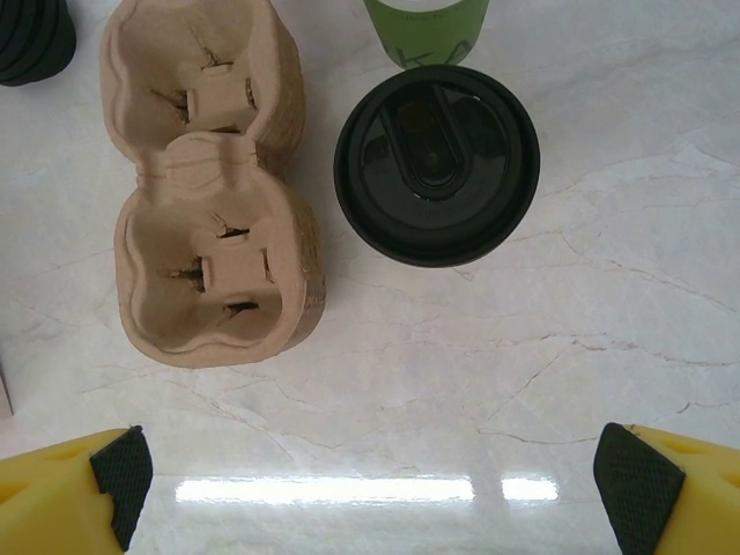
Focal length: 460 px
Measure the sideways offset of the takeout coffee at (437, 162) from the jaws.
=> 1.1 in to the right
Along the approach vector, what's the offset from the TCP to the brown cup tray at (207, 243)?
=> 7.5 in
Is the brown cup tray at (207, 243) left or right of the gripper, and by how much?
=> 3.9 in to the left
What's the depth to the takeout coffee at (437, 162)?
=> 7.4 in
